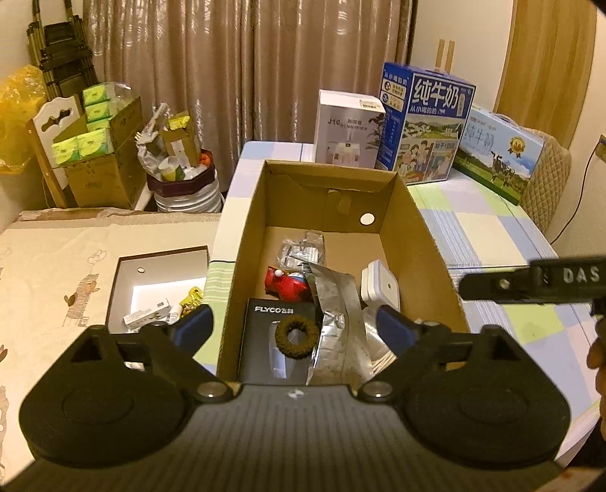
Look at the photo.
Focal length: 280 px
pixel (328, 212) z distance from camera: 47 centimetres
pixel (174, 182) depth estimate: 102 centimetres
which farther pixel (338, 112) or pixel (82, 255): pixel (82, 255)
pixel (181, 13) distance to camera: 106 centimetres
